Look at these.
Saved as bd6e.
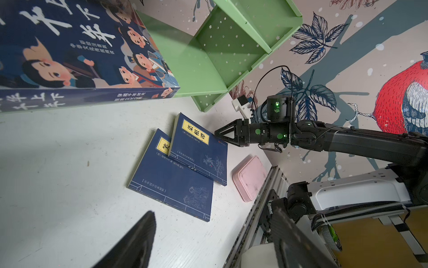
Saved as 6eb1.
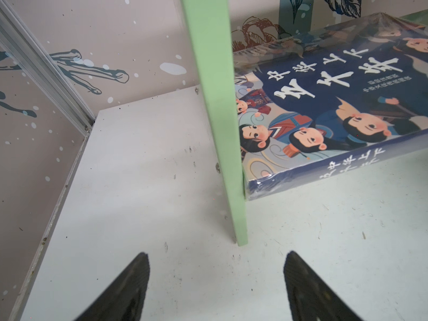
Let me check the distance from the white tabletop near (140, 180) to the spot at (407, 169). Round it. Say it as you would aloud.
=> Forty-two centimetres.
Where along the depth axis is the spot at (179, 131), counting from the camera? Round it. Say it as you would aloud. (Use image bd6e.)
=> Thirty-eight centimetres.
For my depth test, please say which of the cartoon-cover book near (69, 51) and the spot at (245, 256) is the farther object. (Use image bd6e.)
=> The spot at (245, 256).
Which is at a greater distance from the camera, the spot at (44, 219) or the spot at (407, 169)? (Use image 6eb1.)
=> The spot at (44, 219).
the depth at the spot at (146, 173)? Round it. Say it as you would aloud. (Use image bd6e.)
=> Twenty-eight centimetres.
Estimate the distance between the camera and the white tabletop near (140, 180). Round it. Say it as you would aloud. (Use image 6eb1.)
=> Thirty-three centimetres.
